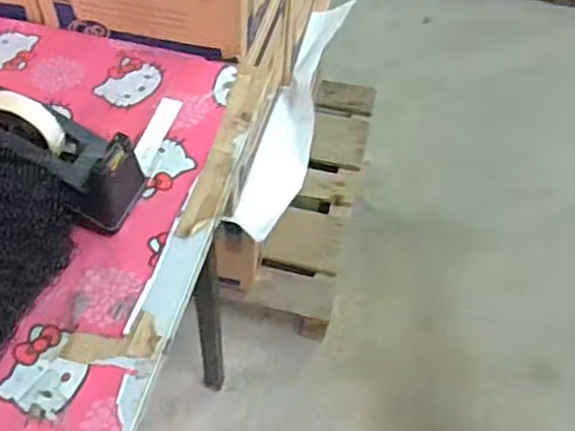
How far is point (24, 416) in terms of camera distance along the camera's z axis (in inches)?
22.56

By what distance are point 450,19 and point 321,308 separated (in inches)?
40.94

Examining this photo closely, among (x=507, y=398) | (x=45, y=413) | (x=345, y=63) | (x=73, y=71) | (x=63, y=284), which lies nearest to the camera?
(x=45, y=413)

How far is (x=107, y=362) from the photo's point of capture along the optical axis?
0.606 metres

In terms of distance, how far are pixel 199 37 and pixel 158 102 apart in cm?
10.9

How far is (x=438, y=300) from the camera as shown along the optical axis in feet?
4.825

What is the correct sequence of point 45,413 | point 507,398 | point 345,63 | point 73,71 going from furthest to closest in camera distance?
1. point 345,63
2. point 507,398
3. point 73,71
4. point 45,413

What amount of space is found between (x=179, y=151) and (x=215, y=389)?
706mm

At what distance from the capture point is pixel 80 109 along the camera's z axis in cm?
77.9

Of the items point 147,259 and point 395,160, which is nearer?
point 147,259

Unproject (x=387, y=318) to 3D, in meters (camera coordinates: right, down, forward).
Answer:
(0.198, 0.206, 1.440)

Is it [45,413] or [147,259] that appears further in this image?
[147,259]

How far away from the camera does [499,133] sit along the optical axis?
1882 mm

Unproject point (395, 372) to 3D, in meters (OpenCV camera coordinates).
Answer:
(0.201, 0.298, 1.377)

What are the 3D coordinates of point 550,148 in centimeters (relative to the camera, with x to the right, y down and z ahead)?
(67.7, -18.1, 183.8)

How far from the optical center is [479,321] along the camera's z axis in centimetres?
144.0

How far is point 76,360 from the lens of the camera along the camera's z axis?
1.993ft

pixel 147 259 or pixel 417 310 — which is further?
pixel 417 310

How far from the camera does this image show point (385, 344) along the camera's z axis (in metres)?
1.406

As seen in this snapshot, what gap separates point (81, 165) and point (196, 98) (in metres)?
0.201

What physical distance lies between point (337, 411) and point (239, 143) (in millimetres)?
718

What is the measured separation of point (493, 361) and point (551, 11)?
1066 mm

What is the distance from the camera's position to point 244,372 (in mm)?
1349
